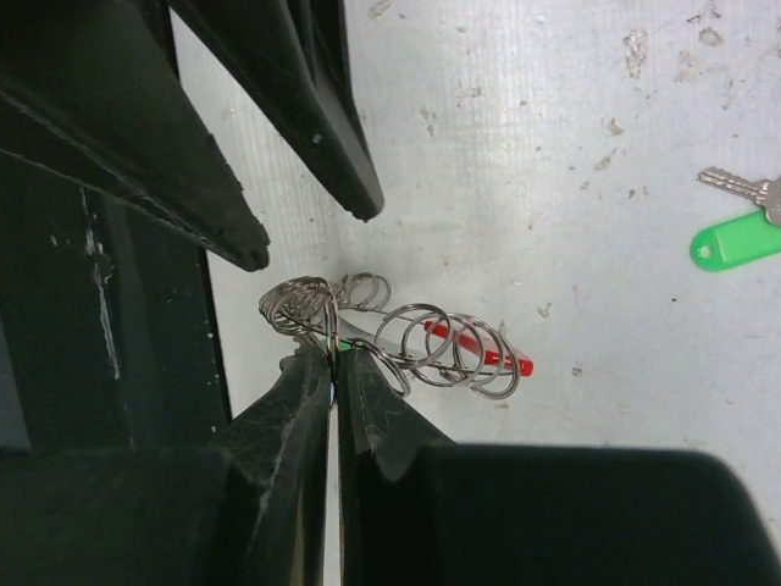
hand lateral shift for the green tag seen at (x=745, y=238) (millimetres): 197 to the right
